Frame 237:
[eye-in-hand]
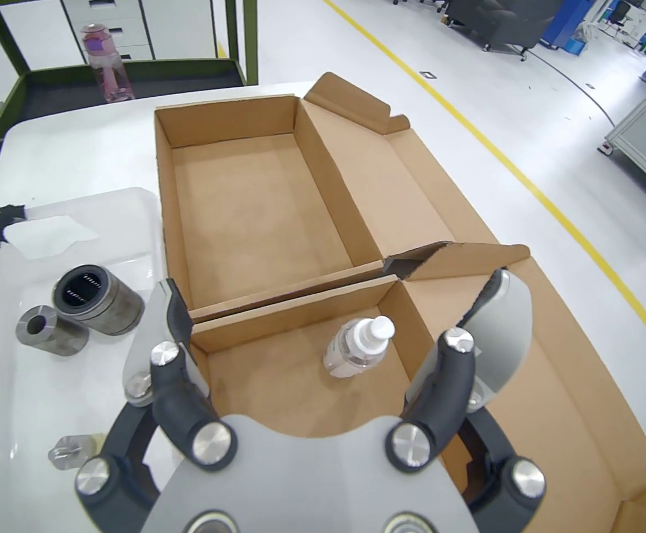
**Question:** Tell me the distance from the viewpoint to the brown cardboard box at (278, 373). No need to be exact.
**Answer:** Looks like 28 cm.

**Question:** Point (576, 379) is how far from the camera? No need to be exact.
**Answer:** Around 32 cm.

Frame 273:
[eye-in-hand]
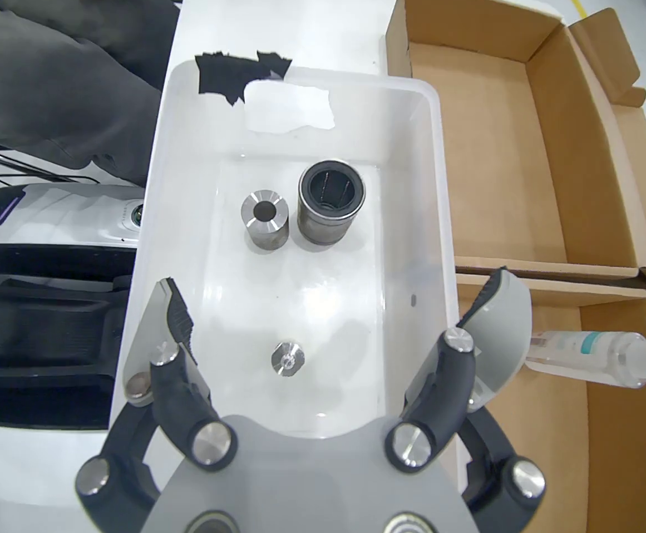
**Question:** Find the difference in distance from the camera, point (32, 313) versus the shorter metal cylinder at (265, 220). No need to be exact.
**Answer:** My estimate is 25 cm.

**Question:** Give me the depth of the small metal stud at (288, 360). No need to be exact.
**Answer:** That's 20 cm.

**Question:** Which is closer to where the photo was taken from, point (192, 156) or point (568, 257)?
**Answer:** Point (192, 156) is the nearer one.

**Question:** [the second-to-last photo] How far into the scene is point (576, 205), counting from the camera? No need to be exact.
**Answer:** It's about 154 cm away.

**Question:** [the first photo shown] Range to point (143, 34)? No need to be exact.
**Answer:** Looks like 131 cm.

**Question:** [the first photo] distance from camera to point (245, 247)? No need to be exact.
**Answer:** Maybe 35 cm.

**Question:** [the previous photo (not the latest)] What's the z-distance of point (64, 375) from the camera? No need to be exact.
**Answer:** It's 26 cm away.

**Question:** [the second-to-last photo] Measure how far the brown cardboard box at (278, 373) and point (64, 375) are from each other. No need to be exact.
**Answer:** ~22 cm

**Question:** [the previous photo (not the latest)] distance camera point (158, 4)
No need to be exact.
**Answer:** The depth is 123 cm.

